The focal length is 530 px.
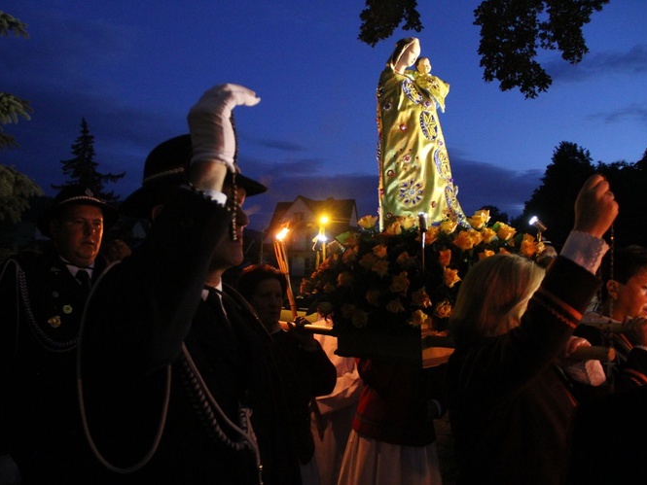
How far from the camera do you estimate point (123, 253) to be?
5.07 meters

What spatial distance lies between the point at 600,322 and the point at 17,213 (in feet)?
32.6

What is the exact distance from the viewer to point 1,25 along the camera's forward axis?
29.0ft

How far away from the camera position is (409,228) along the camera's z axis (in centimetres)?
396

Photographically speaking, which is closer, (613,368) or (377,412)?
(613,368)

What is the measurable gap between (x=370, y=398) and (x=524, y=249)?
165 cm

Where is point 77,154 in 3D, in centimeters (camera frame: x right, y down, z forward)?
(-1328, -478, 2827)

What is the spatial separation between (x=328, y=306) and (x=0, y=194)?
26.0 ft

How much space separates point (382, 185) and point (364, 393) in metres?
2.50

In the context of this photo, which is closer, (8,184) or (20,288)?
(20,288)

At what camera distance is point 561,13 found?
8.12 m

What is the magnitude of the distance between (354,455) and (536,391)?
2341mm

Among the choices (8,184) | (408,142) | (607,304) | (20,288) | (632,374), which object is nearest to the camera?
(632,374)

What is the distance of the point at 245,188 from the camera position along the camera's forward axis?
2248 millimetres

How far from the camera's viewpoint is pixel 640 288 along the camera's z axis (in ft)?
11.8

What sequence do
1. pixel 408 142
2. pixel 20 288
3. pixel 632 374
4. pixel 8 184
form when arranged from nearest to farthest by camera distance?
pixel 632 374, pixel 20 288, pixel 408 142, pixel 8 184

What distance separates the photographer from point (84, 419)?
60.8 inches

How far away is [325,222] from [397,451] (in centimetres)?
192

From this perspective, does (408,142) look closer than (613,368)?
No

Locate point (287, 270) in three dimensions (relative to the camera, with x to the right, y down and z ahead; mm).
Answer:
(-301, 235, 4395)

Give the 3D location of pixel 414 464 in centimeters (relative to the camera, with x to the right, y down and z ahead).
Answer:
(67, 163, 389)

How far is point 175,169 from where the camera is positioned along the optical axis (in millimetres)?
1902

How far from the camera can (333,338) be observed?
19.2 ft
